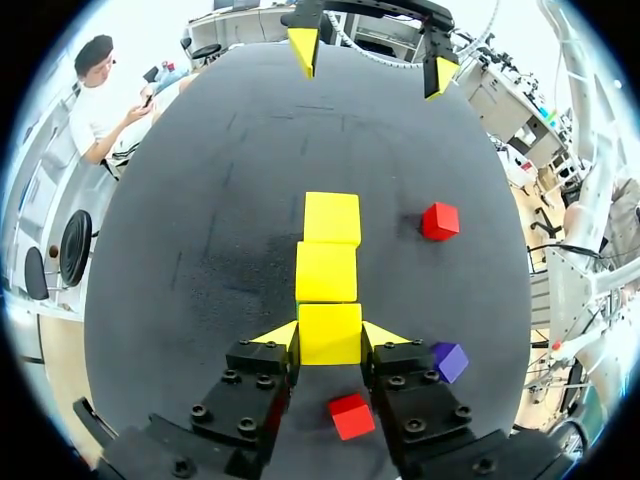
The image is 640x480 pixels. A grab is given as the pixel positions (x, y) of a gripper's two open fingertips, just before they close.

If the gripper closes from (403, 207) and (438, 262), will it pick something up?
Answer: No

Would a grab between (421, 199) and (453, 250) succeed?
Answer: Yes

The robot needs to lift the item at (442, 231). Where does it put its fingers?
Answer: [[435, 200], [437, 253]]

